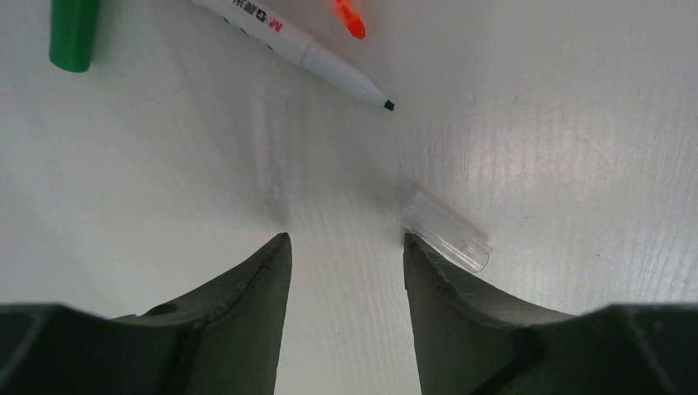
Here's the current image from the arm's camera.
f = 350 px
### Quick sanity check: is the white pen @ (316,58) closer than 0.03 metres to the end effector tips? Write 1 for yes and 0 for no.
0

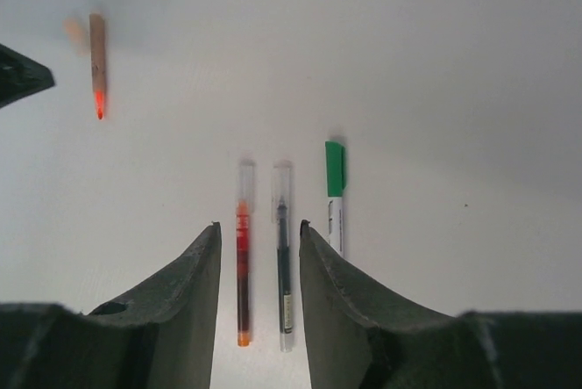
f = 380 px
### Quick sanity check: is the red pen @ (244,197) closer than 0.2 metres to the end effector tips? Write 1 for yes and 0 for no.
1

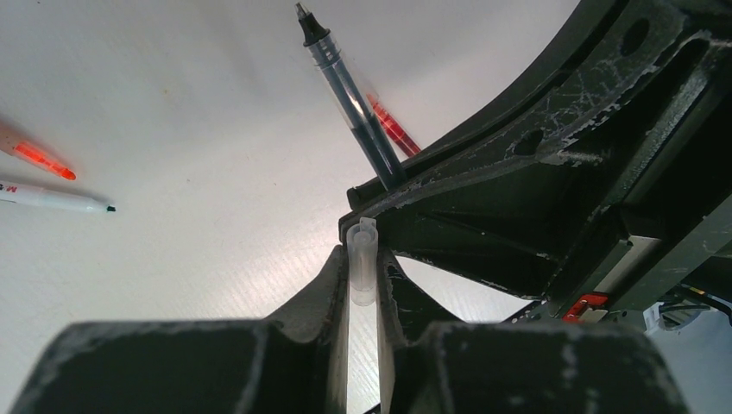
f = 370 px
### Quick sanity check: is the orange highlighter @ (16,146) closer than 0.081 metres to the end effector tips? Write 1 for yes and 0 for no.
0

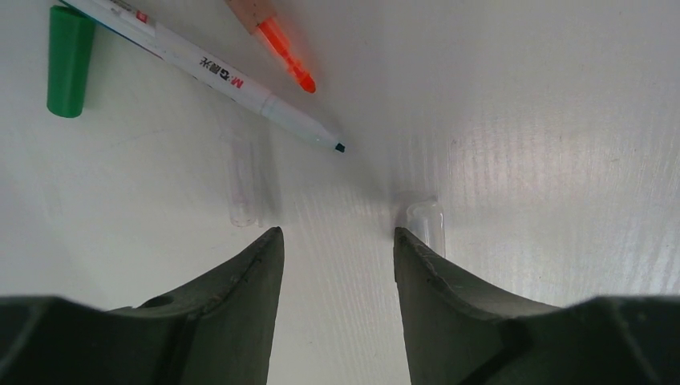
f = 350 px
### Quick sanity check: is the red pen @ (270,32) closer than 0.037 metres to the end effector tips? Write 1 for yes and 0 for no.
0

